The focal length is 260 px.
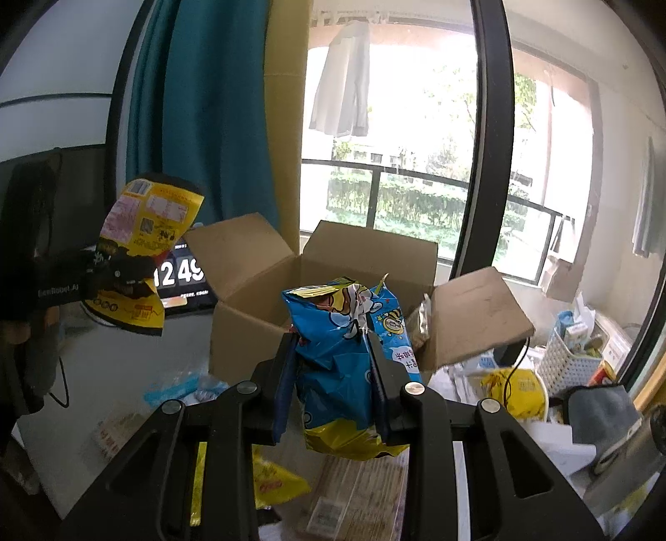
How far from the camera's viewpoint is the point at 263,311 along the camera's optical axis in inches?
16.62

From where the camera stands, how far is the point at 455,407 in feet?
0.226

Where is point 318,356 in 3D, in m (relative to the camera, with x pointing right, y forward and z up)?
(-0.005, 0.104, -0.035)

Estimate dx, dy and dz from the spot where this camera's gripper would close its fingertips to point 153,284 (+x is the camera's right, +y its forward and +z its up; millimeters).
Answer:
(-155, 58, 28)

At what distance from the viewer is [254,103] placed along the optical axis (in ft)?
1.222

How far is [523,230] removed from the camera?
1577mm

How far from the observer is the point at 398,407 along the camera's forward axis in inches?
2.79

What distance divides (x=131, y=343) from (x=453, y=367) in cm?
58.2

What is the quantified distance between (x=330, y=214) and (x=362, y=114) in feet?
3.470

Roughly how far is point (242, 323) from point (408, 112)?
1.932 meters

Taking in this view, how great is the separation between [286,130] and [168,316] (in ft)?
1.418

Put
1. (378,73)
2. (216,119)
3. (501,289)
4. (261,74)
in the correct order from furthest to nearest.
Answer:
(378,73) > (216,119) > (261,74) > (501,289)

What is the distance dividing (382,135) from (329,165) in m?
0.484

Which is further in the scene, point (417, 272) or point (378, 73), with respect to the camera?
point (378, 73)

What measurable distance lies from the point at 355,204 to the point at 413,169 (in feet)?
1.723

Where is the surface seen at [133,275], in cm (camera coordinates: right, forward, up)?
(-16.3, 17.0, -0.1)

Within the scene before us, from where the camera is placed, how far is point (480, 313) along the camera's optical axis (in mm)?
278

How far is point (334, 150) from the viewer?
72.98 inches

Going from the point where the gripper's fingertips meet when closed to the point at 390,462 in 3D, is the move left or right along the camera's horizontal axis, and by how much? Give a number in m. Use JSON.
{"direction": "right", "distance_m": 0.059}

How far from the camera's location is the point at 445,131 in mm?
1551

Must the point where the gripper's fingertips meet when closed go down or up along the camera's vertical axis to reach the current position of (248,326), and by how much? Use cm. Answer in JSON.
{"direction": "down", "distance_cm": 2.4}

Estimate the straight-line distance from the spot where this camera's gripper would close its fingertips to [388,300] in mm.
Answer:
47

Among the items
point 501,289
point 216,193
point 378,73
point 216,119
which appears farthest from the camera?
point 378,73

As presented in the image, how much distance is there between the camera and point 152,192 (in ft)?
0.614

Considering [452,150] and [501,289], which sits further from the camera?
[452,150]

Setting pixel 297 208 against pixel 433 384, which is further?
pixel 297 208

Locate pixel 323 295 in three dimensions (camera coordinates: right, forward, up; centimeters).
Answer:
(-0.3, 12.8, -1.1)
